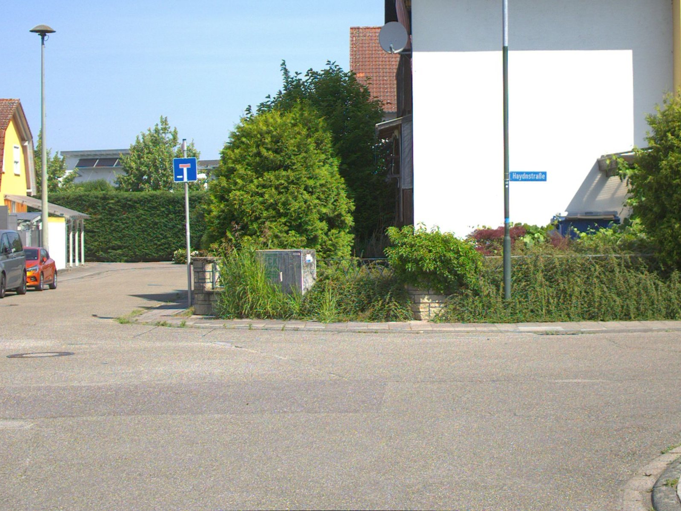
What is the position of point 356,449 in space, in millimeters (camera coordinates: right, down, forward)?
(104, 1297, 9830)

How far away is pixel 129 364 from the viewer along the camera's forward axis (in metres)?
15.9

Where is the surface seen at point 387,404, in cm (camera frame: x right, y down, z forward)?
(39, 122, 1203)

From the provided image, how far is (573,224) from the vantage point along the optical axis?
28236 mm

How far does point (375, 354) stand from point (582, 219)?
11.8 metres

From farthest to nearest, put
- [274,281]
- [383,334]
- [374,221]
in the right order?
1. [374,221]
2. [274,281]
3. [383,334]

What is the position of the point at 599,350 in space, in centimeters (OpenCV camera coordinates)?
(304, 110, 1712)

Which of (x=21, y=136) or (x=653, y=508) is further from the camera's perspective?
(x=21, y=136)

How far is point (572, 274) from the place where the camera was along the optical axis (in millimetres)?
21879

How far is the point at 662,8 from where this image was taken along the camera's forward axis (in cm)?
2871

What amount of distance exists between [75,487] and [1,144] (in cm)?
6315

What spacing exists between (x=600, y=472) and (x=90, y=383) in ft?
21.0

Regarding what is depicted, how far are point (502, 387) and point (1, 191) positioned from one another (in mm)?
58372

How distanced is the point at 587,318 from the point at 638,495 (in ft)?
43.3

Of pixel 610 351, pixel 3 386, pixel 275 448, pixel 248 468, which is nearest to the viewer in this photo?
pixel 248 468

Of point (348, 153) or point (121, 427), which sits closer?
point (121, 427)

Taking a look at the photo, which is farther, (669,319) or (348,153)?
(348,153)

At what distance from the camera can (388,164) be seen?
3562 cm

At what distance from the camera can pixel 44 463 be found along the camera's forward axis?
9402 millimetres

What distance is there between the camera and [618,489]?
860 cm

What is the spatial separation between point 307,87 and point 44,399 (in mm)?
25061

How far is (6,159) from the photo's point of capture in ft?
227

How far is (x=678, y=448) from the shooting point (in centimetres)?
993
